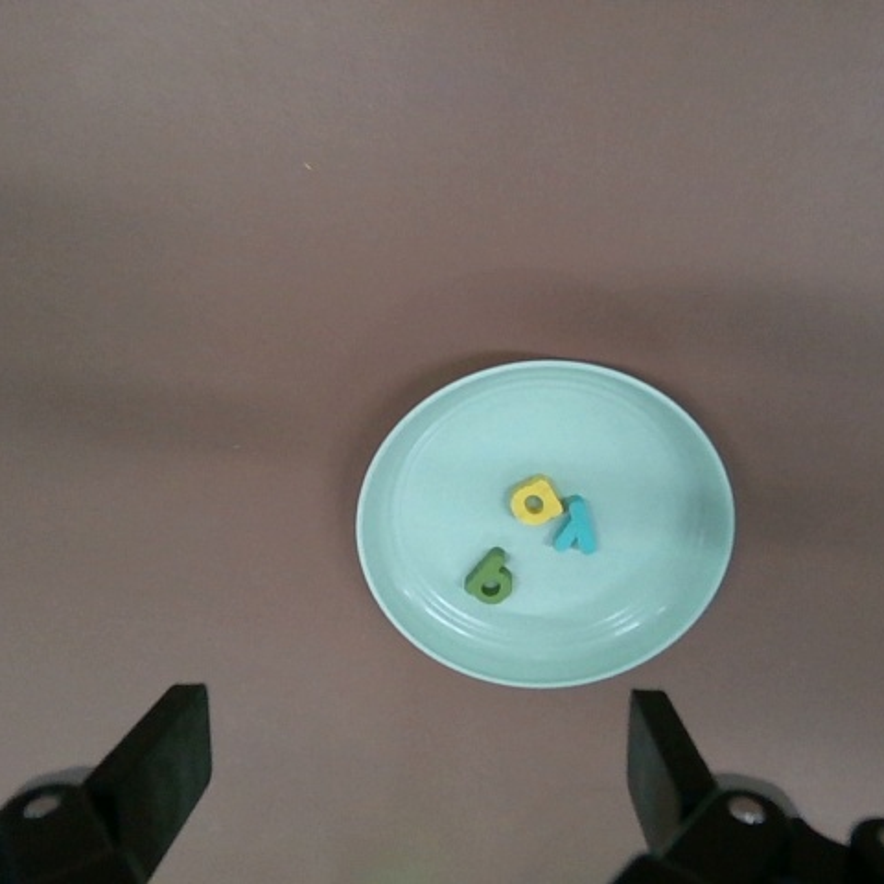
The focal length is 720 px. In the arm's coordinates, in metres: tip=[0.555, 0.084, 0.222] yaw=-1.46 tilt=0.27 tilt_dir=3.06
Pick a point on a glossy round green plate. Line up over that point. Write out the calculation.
Glossy round green plate: pixel (433, 608)
Where the gripper would land: (468, 404)
Offset right in the picture: about -0.021 m
Offset up in the picture: about -0.125 m
Picture right, in the arm's axes = (cos(yaw), sin(yaw)) = (cos(-1.46), sin(-1.46)) = (0.111, -0.994)
Picture up, in the arm's axes = (-sin(yaw), cos(yaw)) = (0.994, 0.111)
Move = offset right * picture right + offset up * picture up = -0.021 * (0.111, -0.994) + (-0.125) * (0.994, 0.111) = (-0.127, 0.007) m
New position = tip + move = (0.555, 0.084) + (-0.127, 0.007) = (0.428, 0.091) m
Distance to move = sqrt((-0.127)^2 + 0.007^2) = 0.127 m
Lined up already (within 0.02 m)? 0.127 >= 0.02, so no
